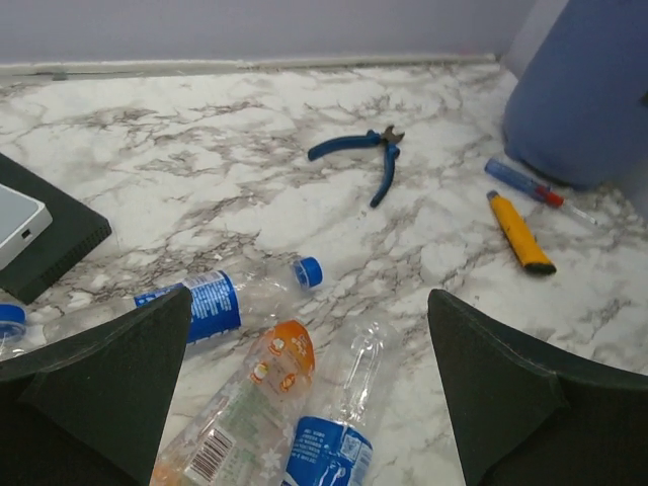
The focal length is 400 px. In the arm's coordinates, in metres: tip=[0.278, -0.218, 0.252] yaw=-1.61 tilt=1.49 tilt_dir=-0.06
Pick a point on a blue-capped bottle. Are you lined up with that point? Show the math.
Blue-capped bottle: pixel (331, 453)
Spot straight below the gripper: (266, 407)
Offset right in the picture ≈ 0.050 m
Offset up in the picture ≈ -0.027 m
Picture right, in the arm's axes = (cos(yaw), sin(yaw)) = (cos(-1.61), sin(-1.61)) = (-0.039, -0.999)
Picture up, in the arm's axes = (-sin(yaw), cos(yaw)) = (0.999, -0.039)
Move = offset right × picture right + offset up × picture up = 0.050 × (-0.039, -0.999) + (-0.027) × (0.999, -0.039) = (-0.029, -0.049) m
Target = tip + move = (0.278, -0.218) + (-0.029, -0.049) = (0.249, -0.267) m
Distance to move = √((-0.029)² + (-0.049)²) = 0.057 m
Lined up (within 0.02 m)? 0.057 ≥ 0.02, so no
